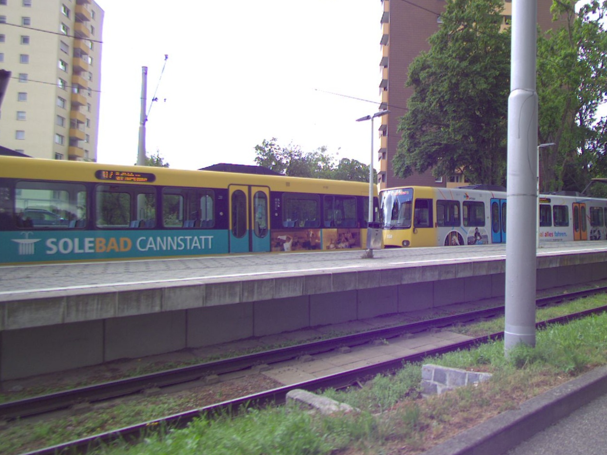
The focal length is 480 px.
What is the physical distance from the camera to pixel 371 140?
13320 mm

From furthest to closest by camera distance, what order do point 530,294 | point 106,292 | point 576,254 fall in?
point 576,254 > point 530,294 > point 106,292

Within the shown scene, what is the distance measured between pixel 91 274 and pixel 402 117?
27.0 m

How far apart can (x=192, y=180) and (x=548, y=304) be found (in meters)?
10.2

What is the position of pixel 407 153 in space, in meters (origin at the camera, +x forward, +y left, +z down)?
(33.46, -7.46, -5.05)

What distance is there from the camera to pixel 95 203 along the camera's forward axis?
41.9ft

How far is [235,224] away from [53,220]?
474 centimetres

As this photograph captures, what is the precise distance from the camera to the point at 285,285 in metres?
8.14

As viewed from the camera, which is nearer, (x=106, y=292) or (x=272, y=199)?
(x=106, y=292)

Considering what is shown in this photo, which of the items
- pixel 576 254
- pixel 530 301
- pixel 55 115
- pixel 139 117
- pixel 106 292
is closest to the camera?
pixel 106 292

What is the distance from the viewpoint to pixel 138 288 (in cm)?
679

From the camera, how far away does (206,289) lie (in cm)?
732

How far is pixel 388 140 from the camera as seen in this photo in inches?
2243

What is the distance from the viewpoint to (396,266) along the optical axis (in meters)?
9.59

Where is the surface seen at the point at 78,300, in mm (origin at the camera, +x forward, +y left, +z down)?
(6378, 2811, 878)

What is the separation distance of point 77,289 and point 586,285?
1436 cm

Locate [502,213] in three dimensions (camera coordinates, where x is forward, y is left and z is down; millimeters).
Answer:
(22015, -9469, -629)

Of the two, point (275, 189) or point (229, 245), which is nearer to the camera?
point (229, 245)

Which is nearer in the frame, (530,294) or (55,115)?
(530,294)

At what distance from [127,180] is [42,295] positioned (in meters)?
7.42

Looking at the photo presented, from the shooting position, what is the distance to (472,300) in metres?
12.0

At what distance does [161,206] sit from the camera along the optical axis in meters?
13.6

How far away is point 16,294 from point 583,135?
43260 millimetres
